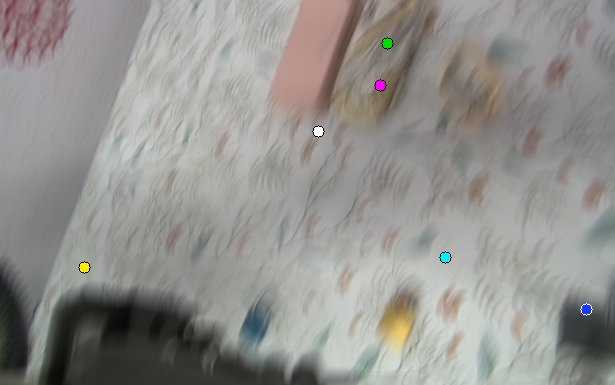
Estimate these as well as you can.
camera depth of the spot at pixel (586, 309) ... 11in.
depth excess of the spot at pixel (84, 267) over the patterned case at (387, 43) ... 8in.
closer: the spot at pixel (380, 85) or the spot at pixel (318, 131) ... The spot at pixel (380, 85).
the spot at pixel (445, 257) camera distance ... 13in.
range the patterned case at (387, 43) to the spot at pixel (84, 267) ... 20in.
